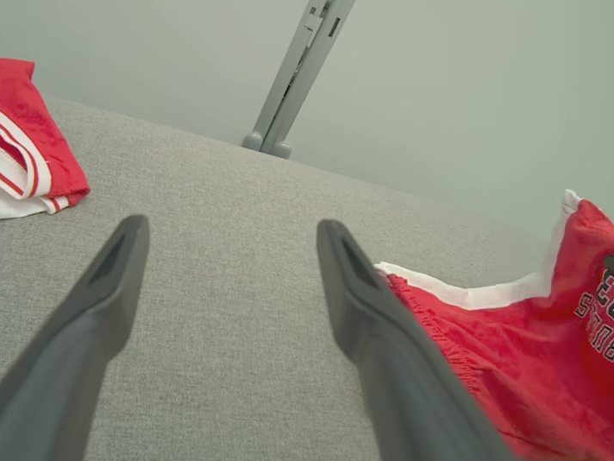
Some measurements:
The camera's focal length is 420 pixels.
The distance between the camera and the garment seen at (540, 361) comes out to 37.2 centimetres.
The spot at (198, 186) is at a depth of 38.3 centimetres.
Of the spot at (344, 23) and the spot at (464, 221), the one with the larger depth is the spot at (344, 23).
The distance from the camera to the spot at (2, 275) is 22.3 centimetres.
